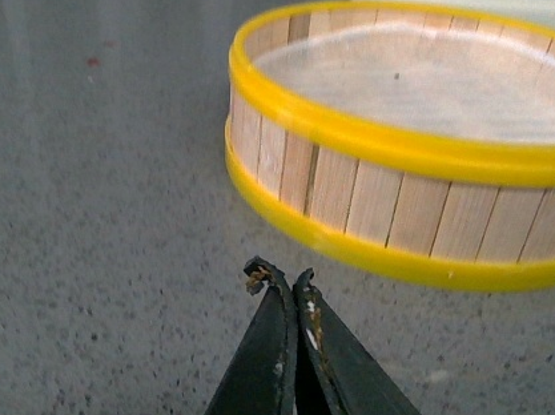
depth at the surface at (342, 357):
7.9 cm
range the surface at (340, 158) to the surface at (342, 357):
14.1 cm
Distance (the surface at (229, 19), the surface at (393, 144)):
40.8 cm
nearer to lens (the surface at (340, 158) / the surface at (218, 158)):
the surface at (340, 158)
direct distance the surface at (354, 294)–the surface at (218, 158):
12.1 cm
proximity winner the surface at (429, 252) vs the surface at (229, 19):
the surface at (429, 252)
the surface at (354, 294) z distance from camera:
22.1 cm
